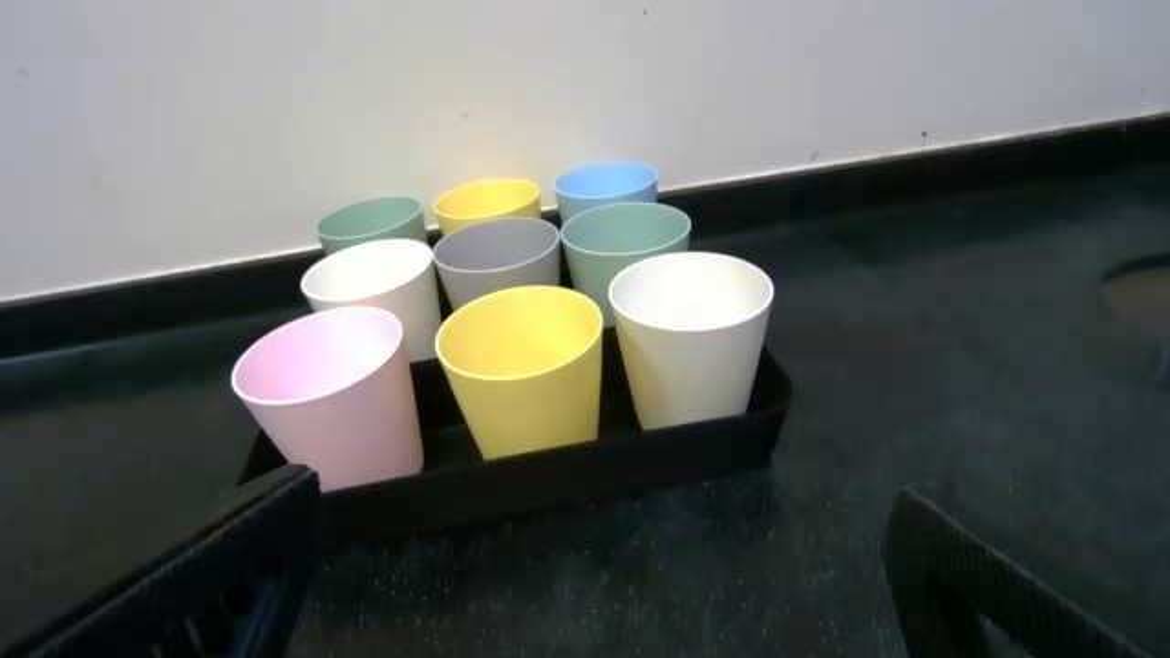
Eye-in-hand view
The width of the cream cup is 2.7 inches.
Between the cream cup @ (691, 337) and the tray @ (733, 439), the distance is 2.4 inches.
